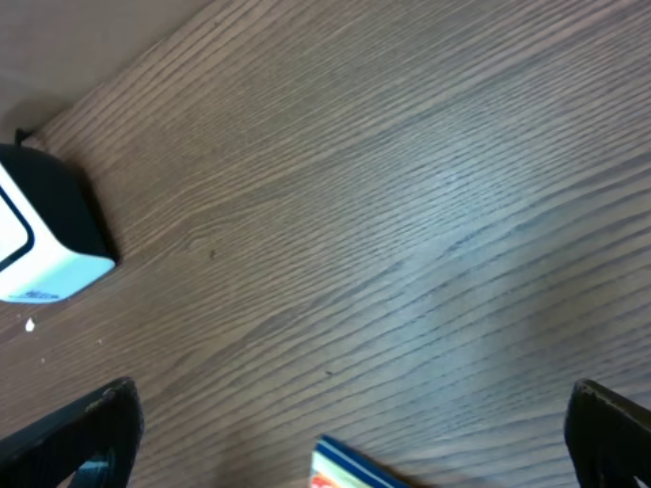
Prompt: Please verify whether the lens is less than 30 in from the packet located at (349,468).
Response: yes

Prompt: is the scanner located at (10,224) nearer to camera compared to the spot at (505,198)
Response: no

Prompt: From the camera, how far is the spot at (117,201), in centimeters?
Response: roughly 40.0 cm

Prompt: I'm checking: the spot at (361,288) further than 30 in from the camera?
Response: no

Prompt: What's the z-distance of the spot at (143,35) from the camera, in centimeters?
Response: roughly 37.5 cm

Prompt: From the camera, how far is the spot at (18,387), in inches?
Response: roughly 17.6 in

